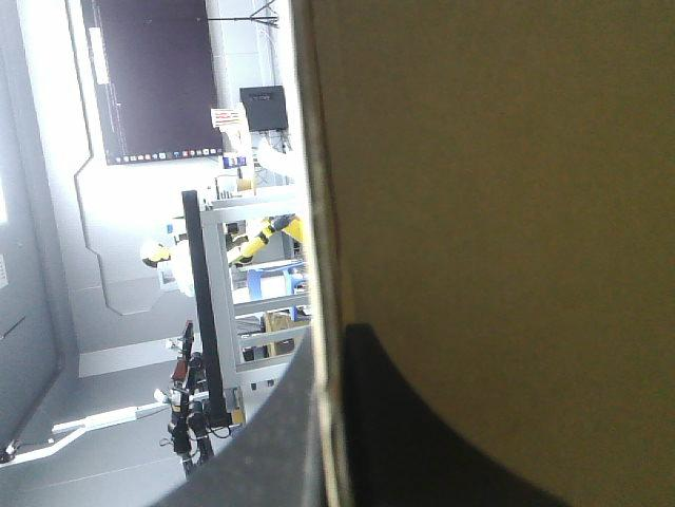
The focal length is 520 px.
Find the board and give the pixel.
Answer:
(507, 158)

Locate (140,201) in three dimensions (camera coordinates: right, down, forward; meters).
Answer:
(-1.777, -0.242, 4.837)

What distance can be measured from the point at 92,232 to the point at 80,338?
1.045m

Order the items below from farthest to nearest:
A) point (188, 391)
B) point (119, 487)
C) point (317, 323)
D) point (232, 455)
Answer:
point (119, 487), point (188, 391), point (317, 323), point (232, 455)

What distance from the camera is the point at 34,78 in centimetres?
446.1

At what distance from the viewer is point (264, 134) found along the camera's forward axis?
467.8 centimetres

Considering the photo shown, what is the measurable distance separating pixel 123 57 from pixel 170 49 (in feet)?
1.292

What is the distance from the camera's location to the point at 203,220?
61.12 inches

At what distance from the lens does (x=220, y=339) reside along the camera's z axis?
65.97 inches

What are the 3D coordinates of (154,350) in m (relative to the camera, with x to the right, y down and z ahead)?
(-1.743, 1.197, 5.113)

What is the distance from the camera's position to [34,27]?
4.392 m

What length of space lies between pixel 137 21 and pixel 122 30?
14.4 cm

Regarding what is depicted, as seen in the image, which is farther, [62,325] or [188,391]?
[62,325]

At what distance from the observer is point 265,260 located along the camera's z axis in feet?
16.692

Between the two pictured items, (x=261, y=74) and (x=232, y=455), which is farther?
(x=261, y=74)

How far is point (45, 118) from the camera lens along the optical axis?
4.540m

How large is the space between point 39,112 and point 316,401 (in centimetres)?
519.8

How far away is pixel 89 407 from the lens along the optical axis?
4.549 meters
